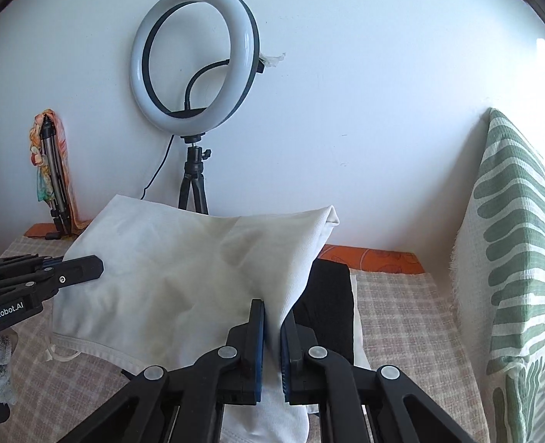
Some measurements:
### Is pixel (149,279) or is pixel (78,222) the farther one from the camera?
The more distant is pixel (78,222).

### What distance separates pixel (323,229) from the camera (metres)?
About 0.129 m.

### Is pixel (457,283) located more distant from the camera compared to pixel (181,291)? (Y/N)
Y

### Along the viewing direction, how far away is pixel (398,188) (metres)?
0.434 m.

### depth of pixel (459,318)
(Unit: metres)
Pixel (459,318) sits about 0.330 m away.

### Now find how far pixel (457,283) is from pixel (149,279). (Unit: metres)
Estimated: 0.528 m.

### In the actual world, pixel (398,188) is how far from pixel (459,318) (metres)?
Estimated: 0.296 m.

